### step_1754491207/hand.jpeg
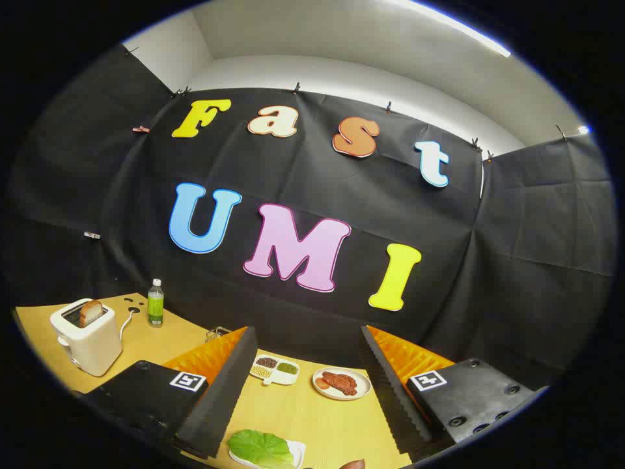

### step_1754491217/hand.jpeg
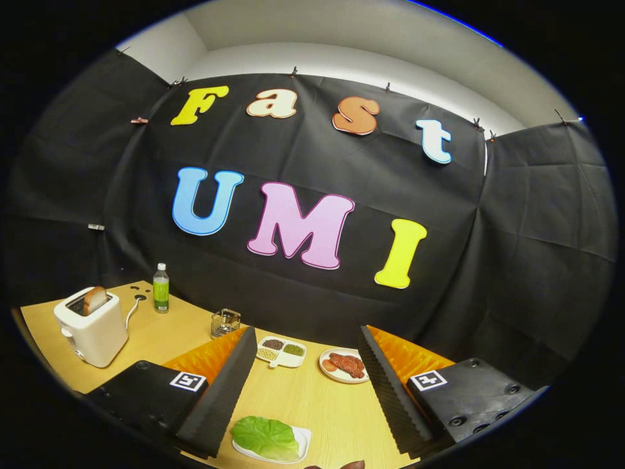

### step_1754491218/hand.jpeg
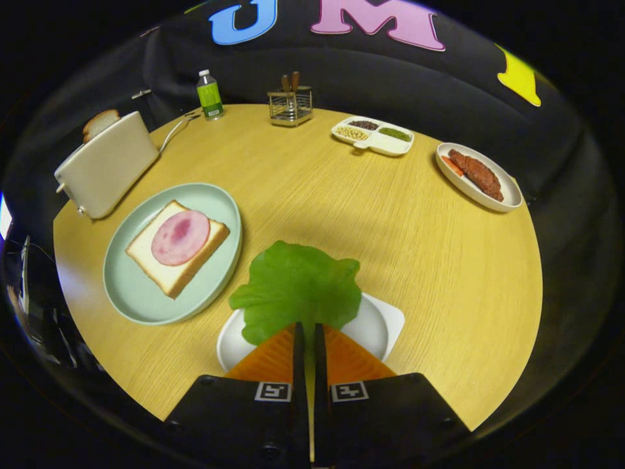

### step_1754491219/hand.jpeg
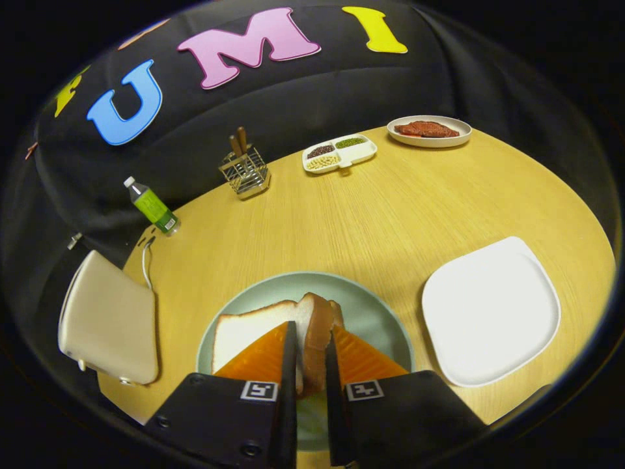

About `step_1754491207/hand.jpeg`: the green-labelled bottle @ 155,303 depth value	22.2 in.
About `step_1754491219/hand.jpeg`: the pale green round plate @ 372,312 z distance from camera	6.6 in.
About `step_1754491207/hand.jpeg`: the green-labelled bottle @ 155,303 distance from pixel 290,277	20.5 in.
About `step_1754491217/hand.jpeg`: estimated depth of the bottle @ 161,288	23.4 in.
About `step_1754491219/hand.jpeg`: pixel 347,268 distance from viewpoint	8.9 in.
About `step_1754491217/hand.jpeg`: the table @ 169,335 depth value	19.0 in.
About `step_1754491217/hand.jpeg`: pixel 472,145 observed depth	30.4 in.
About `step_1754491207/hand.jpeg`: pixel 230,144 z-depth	32.5 in.
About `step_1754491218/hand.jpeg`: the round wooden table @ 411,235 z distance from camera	9.4 in.
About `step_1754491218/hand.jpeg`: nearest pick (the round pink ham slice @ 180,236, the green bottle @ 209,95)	The round pink ham slice.
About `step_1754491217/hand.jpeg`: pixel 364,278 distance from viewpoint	30.3 in.
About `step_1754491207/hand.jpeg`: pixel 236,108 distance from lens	33.6 in.
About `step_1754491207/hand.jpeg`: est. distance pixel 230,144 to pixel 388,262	34.7 in.
